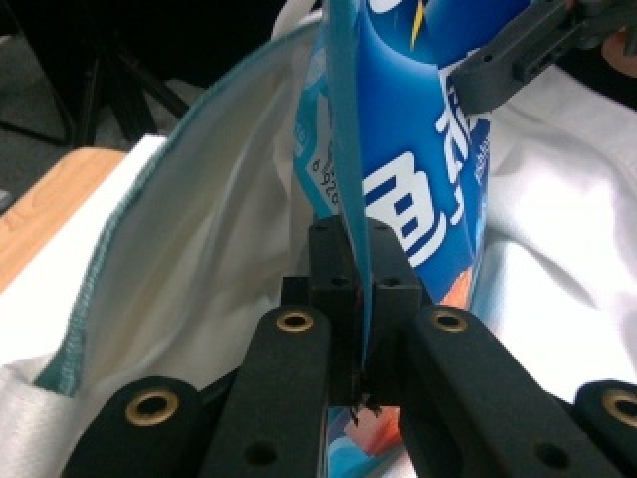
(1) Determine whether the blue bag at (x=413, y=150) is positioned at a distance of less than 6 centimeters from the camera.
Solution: no
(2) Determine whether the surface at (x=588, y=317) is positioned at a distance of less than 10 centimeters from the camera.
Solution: no
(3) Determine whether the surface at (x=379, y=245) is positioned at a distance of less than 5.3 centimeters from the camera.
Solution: no
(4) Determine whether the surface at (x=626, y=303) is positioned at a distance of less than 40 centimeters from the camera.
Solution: yes
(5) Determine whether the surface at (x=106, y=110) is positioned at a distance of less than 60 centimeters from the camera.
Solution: no
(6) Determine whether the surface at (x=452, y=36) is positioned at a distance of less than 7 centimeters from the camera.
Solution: no
